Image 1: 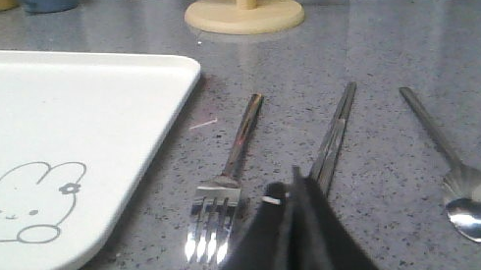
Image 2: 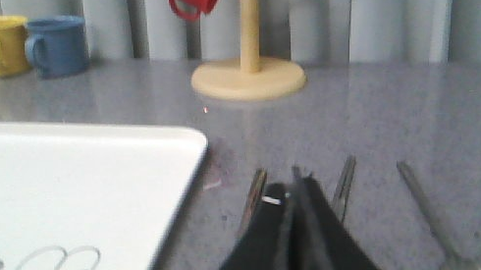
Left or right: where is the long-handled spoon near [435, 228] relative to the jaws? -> right
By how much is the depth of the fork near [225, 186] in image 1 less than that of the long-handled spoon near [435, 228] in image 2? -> 7.1 centimeters
